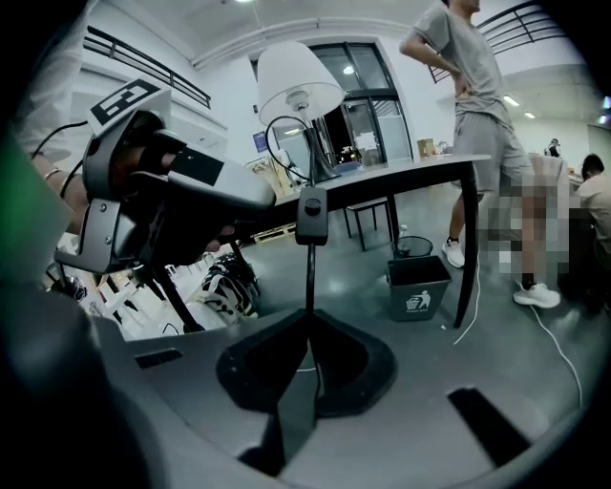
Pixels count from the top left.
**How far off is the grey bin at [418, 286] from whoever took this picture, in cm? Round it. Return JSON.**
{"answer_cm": 47}

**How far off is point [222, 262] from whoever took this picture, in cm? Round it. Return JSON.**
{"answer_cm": 109}

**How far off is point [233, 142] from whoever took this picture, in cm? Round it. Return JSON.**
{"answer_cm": 281}

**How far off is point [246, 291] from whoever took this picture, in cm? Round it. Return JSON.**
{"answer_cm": 95}

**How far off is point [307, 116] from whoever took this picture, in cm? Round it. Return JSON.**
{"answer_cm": 31}

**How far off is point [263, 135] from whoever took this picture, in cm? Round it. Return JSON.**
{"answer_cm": 279}

